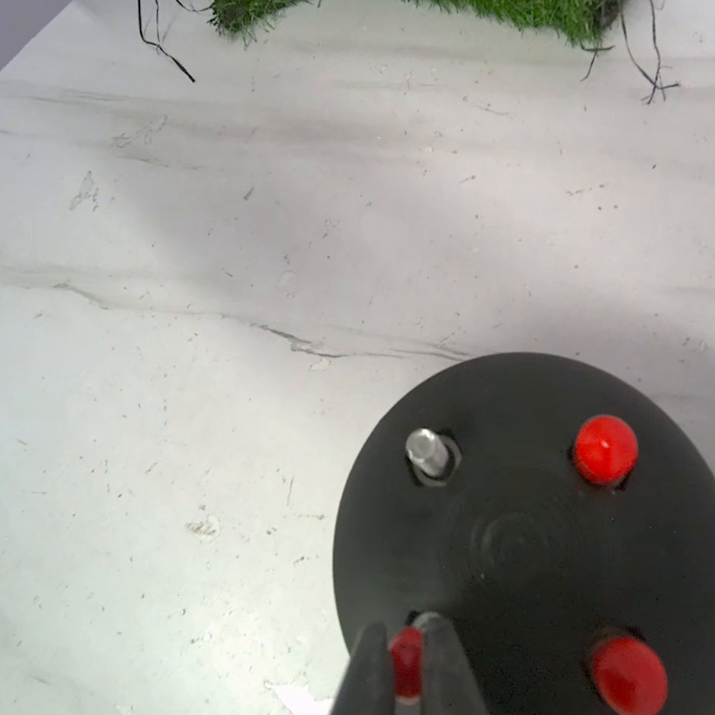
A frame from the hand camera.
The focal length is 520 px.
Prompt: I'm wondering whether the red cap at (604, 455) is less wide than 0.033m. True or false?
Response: True

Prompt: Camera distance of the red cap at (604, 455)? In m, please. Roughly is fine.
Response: Roughly 0.11m

